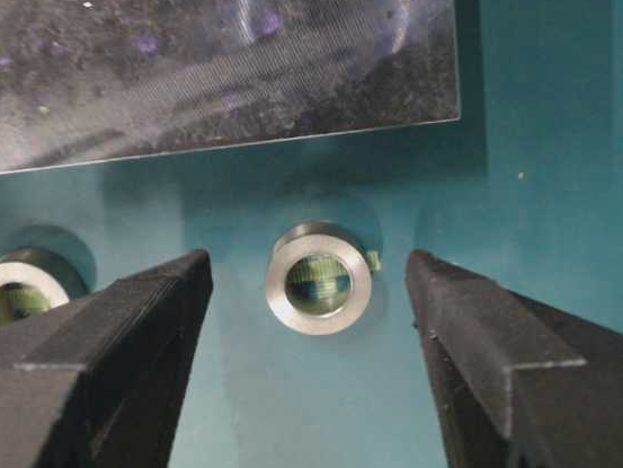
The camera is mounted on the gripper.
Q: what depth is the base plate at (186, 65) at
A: Approximately 0.138 metres
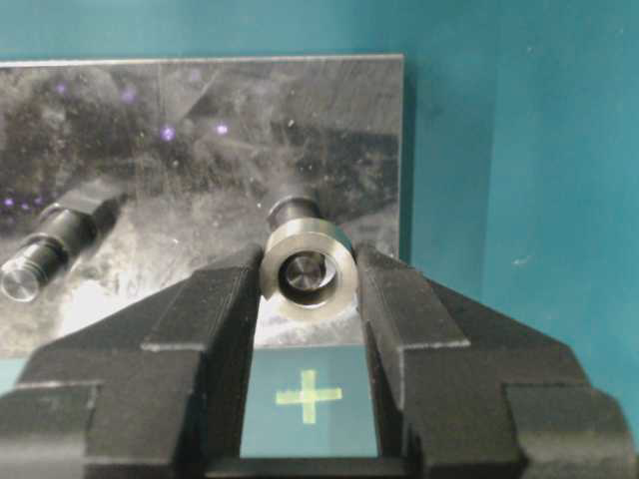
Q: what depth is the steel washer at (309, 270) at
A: Approximately 0.161 metres
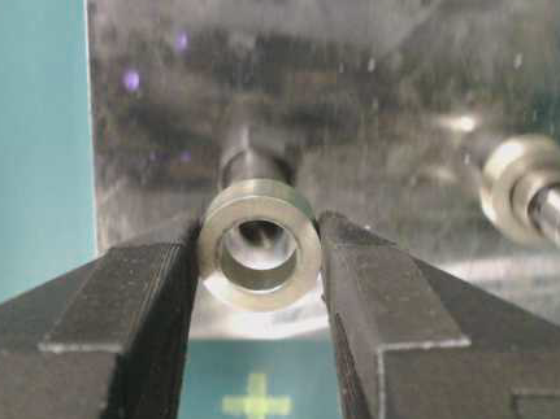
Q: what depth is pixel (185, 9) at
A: Approximately 0.214 metres
